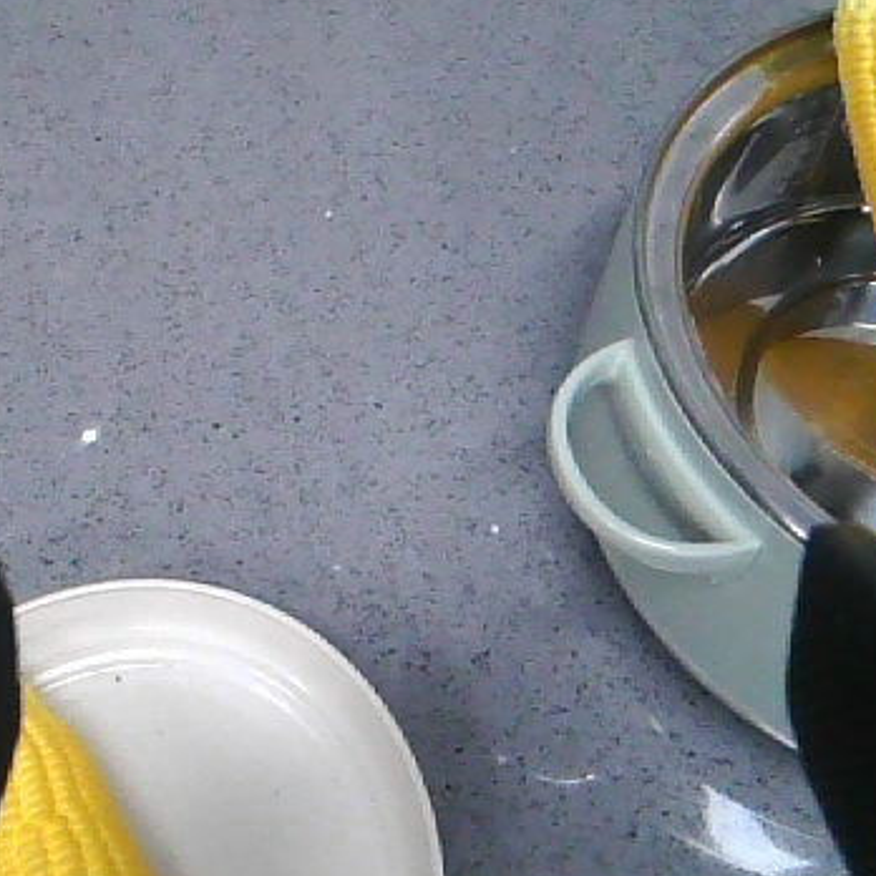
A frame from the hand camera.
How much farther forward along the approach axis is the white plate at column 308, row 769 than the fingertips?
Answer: 8.0in.
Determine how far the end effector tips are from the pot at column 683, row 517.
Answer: 9.5in.
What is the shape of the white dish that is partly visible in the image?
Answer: Round
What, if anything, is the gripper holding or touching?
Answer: It cannot be clearly determined from this view whether the gripper is holding or touching anything.
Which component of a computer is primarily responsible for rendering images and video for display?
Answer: The graphics processing unit (GPU)
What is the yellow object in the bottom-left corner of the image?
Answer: An ear of corn
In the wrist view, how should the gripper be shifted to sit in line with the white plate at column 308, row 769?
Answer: Left: 1.0in / down: 7.9in.
